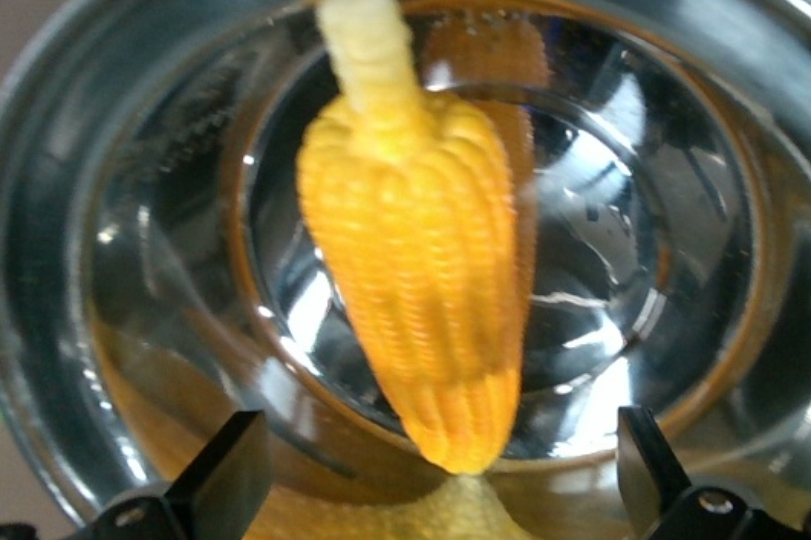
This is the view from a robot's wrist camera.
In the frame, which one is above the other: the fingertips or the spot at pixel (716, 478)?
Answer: the fingertips
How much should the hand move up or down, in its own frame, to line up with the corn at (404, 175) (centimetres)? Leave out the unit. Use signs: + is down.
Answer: -6.7
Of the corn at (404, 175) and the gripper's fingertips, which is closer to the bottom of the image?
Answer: the gripper's fingertips
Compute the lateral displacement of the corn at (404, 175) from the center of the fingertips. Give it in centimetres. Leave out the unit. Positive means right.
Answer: -1.0
